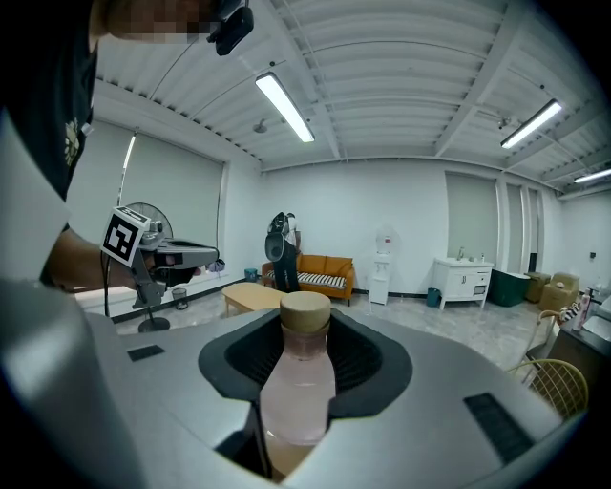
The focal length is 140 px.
Need depth of the spot at (197, 207) from the camera. (Unit: feet) Round it. Say it as you would aloud.
Answer: seven feet
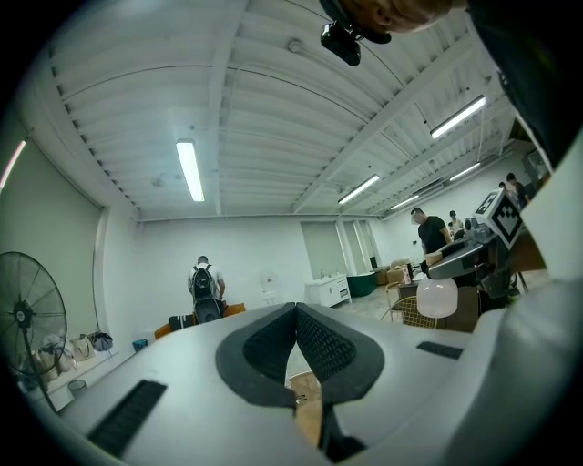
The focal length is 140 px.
Need depth of the spot at (281, 227) from the camera. (Unit: feet) Round it. Say it as you would aloud.
Answer: twelve feet
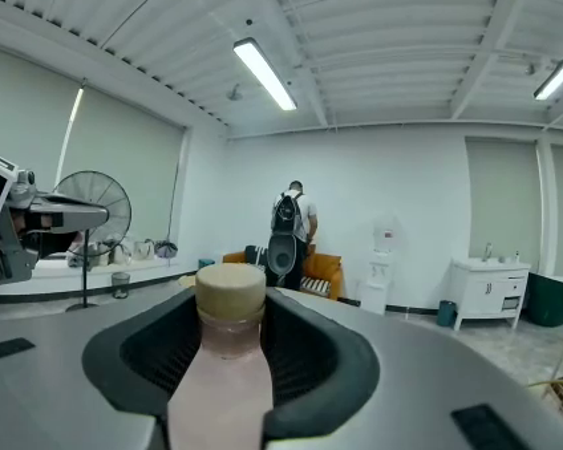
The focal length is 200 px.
Need depth of the spot at (251, 39) from the camera. (Unit: feet) Round it. Say it as you would aloud.
Answer: four feet
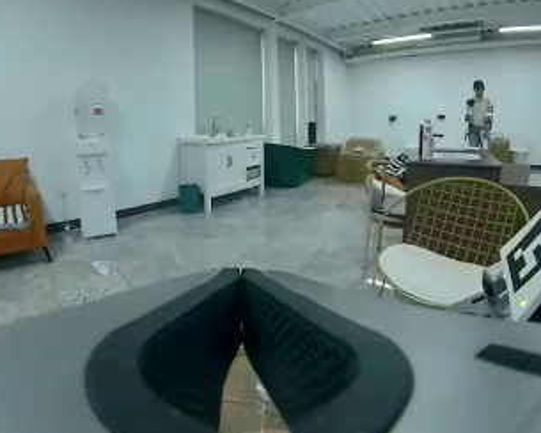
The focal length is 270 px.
Need depth of the spot at (357, 27) from the camera. (Unit: feet) Round it. Say it as you would aloud.
Answer: fourteen feet
